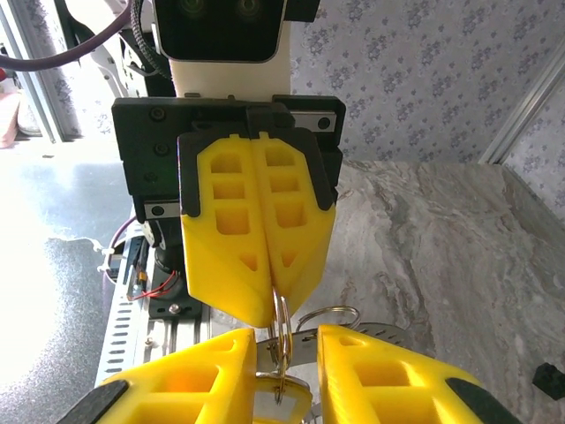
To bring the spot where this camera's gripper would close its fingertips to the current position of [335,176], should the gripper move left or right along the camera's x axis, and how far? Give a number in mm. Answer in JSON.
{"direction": "right", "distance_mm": 25}

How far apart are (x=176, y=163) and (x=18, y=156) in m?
0.66

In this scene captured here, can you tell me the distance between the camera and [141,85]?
251mm

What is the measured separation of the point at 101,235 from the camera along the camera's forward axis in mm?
537

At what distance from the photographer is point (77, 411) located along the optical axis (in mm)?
56

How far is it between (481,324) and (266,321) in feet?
1.76

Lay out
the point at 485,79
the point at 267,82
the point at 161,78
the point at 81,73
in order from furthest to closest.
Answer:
the point at 485,79
the point at 81,73
the point at 161,78
the point at 267,82

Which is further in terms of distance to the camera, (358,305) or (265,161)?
(358,305)

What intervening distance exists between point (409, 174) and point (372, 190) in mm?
120

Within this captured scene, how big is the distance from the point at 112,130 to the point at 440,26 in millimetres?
670

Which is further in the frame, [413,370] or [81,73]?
[81,73]

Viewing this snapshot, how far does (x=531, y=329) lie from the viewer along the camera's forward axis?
525mm

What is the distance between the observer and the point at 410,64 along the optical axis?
68.8 centimetres

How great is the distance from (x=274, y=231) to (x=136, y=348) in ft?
1.33

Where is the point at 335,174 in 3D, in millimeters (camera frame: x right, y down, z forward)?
(26, -19, 175)

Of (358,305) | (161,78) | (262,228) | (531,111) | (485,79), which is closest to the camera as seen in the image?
(262,228)

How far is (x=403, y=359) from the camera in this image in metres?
0.07

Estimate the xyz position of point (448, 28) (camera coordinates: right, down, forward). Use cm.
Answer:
(31.3, -34.9, 64.8)

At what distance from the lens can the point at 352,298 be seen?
1.714 ft

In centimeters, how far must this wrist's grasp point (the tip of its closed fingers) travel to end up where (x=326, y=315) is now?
42.1

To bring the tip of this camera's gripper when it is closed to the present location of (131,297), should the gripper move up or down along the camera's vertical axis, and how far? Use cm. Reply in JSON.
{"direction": "down", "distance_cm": 8.0}

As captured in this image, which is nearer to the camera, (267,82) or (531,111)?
(267,82)

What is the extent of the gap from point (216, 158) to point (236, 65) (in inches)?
2.00

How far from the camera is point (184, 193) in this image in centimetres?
11.0

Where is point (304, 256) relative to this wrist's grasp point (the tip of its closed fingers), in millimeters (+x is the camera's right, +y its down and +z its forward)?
(5, -22, 12)

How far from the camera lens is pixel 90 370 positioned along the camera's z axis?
1.330 ft

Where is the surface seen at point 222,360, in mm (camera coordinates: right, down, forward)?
(-13, 31, 72)
